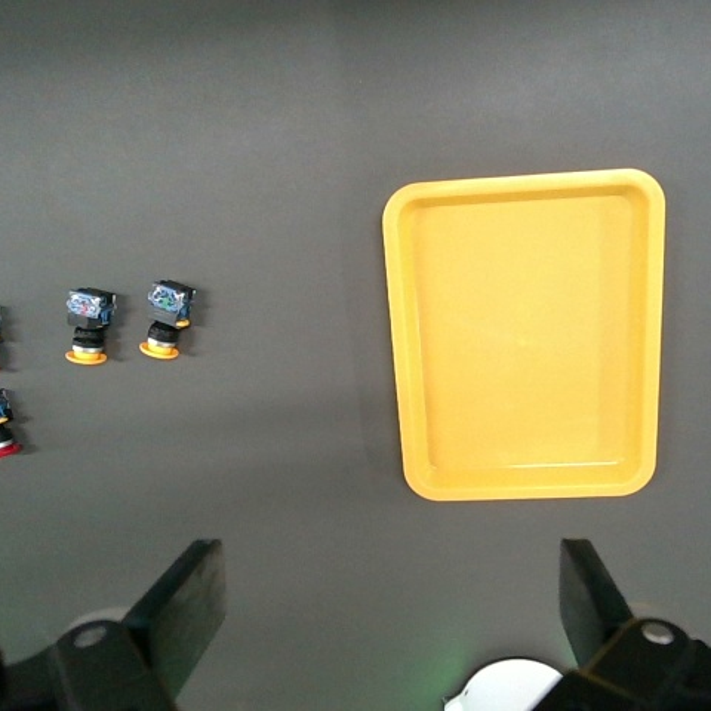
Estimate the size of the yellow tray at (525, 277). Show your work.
Physical span: about 33.3 cm
Edge pixels: (521, 177), (540, 496)
Span in pixels = sqrt((540 - 521)^2 + (496 - 177)^2) = 320 px
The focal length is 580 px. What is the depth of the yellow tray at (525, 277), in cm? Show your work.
Distance = focal length * physical span / span in pixels = 580 * 33.3 / 320 = 60.4 cm
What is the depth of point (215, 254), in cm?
60.6
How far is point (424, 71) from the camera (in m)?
0.54
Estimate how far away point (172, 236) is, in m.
0.60
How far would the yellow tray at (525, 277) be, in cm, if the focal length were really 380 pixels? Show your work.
Distance = focal length * physical span / span in pixels = 380 * 33.3 / 320 = 39.5 cm
